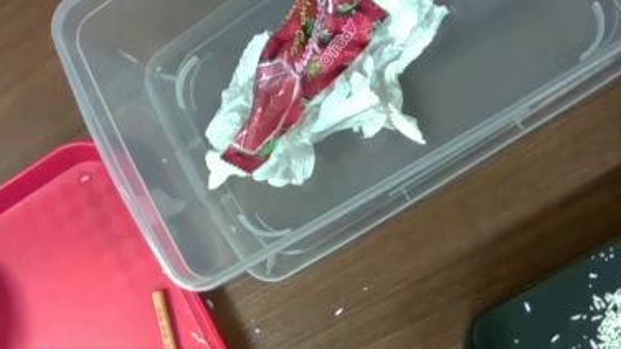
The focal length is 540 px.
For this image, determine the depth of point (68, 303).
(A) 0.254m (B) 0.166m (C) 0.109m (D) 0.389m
D
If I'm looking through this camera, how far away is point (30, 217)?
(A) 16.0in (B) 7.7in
A
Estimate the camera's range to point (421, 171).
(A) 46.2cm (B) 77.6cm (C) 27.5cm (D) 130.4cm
C
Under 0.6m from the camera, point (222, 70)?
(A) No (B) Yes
B
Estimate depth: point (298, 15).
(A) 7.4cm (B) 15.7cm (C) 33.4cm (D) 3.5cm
C
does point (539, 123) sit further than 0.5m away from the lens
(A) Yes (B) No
B
